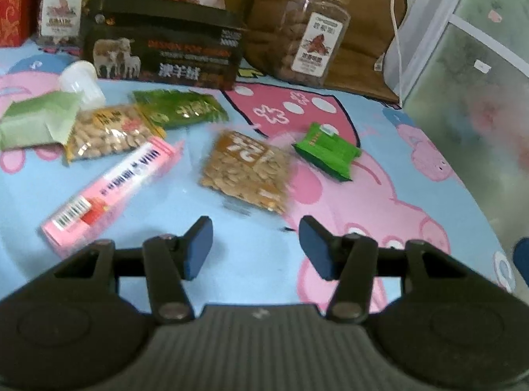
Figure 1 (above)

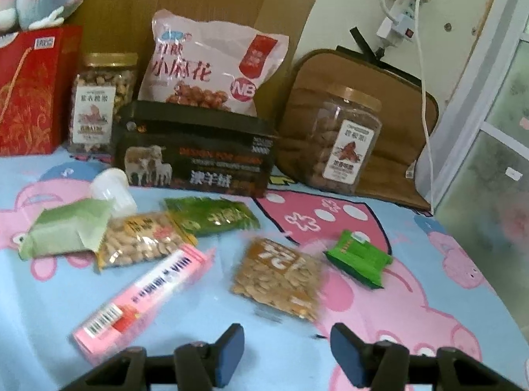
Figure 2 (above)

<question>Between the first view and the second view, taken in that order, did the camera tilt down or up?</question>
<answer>Up</answer>
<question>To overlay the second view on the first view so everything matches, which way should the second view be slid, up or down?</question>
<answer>Up</answer>
